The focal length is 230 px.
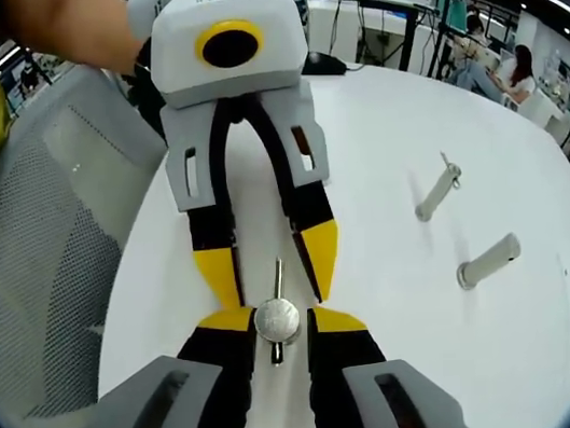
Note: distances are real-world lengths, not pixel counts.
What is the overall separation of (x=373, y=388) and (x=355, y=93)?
14.49 inches

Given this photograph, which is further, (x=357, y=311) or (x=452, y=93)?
(x=452, y=93)

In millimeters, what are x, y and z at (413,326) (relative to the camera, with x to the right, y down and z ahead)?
(96, 83, 136)

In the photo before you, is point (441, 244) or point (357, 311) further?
point (441, 244)

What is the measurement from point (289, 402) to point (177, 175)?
0.157 metres

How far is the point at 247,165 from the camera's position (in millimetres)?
227

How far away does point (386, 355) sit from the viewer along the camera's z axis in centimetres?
12.7

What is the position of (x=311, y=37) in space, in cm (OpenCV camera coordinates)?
(24.5, -146.4, 147.7)

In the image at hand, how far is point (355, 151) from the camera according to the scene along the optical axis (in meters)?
0.236

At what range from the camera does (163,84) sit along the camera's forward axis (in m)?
0.081

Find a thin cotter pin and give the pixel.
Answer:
(277,275)

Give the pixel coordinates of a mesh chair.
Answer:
(39, 249)

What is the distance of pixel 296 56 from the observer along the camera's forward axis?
8.9 centimetres

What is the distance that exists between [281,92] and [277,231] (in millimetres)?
107

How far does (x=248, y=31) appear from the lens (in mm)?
64

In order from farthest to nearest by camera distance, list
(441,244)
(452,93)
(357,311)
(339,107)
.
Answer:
(452,93) > (339,107) > (441,244) > (357,311)

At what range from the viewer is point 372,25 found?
1.236m

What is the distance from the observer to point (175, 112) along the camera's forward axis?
10.7 centimetres
